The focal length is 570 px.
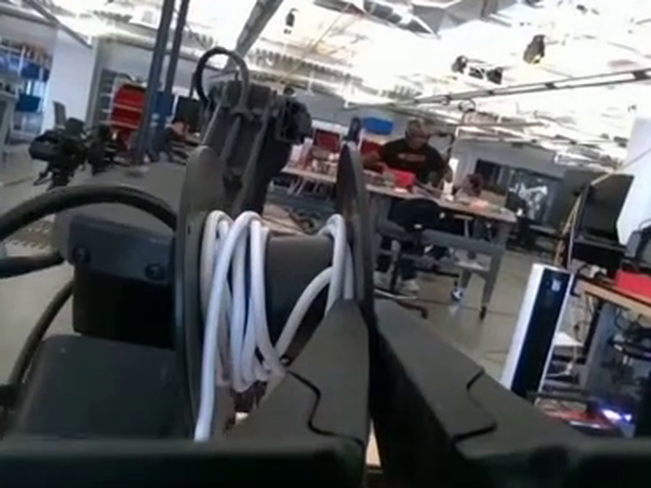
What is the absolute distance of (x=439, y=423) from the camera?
0.063 meters

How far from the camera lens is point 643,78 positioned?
5012 mm

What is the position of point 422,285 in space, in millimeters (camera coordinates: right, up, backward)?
(946, -403, -5602)

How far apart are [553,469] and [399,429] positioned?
0.130 ft

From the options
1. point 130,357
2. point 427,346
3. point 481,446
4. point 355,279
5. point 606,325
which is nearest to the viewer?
point 481,446

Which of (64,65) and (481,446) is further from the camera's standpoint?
(64,65)

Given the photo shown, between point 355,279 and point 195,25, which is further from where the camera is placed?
point 195,25

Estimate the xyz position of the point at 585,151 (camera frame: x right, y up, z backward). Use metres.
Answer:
(2.518, 0.899, -5.495)

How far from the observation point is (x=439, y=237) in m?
5.223

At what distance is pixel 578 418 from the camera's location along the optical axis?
2.297m

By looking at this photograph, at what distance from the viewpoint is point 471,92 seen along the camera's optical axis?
568.2cm

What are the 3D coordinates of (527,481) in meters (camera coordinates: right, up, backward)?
(0.015, -0.018, -0.044)

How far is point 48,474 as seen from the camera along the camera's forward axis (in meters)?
0.033

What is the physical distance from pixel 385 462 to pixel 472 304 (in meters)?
5.781

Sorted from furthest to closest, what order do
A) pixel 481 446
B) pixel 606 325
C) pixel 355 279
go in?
1. pixel 606 325
2. pixel 355 279
3. pixel 481 446

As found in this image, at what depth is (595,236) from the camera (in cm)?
424.7

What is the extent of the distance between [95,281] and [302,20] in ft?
19.593

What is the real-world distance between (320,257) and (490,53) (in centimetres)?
602.8

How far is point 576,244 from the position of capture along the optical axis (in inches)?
166.87

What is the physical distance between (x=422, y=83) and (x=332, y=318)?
608.2cm

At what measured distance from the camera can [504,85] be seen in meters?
5.580

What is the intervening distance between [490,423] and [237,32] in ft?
19.535

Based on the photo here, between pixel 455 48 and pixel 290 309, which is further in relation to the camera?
pixel 455 48
